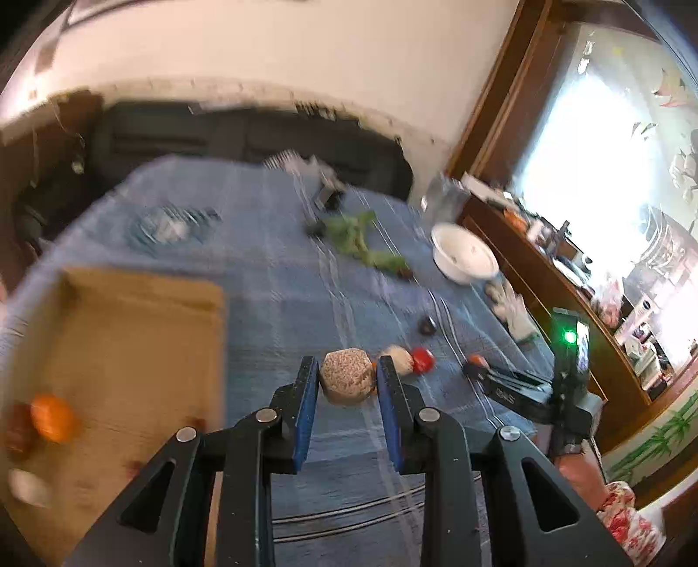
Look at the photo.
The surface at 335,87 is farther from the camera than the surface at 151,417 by 100.0 cm.
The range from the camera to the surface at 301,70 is 105.6 cm.
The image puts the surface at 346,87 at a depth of 116.0 cm.
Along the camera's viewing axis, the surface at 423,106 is 127.3 cm out.
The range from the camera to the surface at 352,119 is 123.2 cm.
